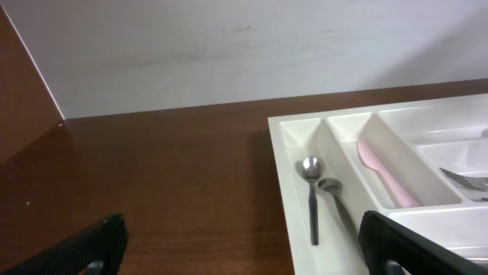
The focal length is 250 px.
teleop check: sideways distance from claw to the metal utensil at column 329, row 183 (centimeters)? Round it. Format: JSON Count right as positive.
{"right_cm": 12}

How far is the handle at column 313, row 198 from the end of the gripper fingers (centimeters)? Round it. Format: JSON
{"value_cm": 25}

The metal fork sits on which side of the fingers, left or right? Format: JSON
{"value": "right"}

